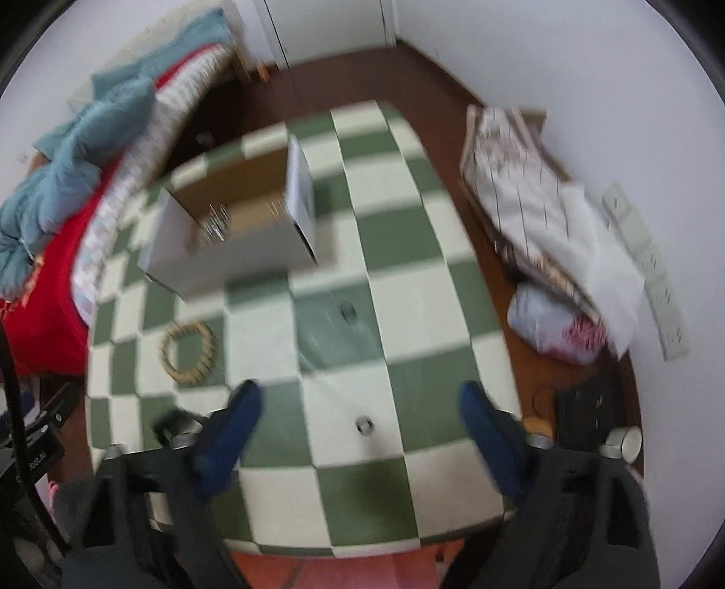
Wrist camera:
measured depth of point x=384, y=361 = 23 centimeters.
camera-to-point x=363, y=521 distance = 19 centimeters.
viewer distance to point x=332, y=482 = 20 centimeters.
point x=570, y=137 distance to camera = 52 centimeters.
